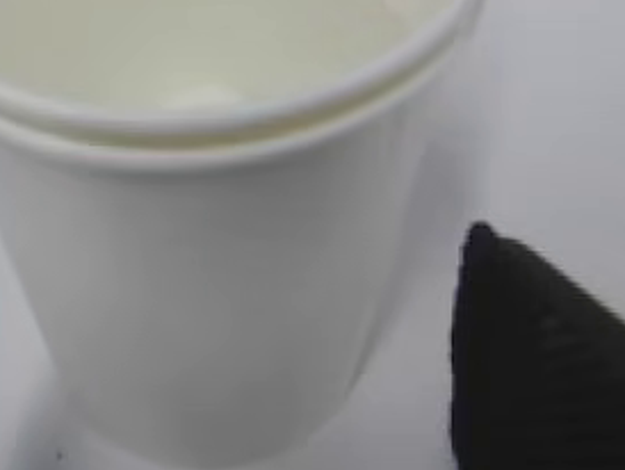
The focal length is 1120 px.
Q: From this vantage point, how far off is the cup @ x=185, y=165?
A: 11.5 cm
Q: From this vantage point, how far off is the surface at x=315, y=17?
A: 17.6 cm
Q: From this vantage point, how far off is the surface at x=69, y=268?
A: 14.2 cm
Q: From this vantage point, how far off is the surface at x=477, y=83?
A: 23.9 cm
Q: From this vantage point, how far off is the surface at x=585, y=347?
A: 9.9 cm
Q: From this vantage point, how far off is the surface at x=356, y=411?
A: 19.2 cm
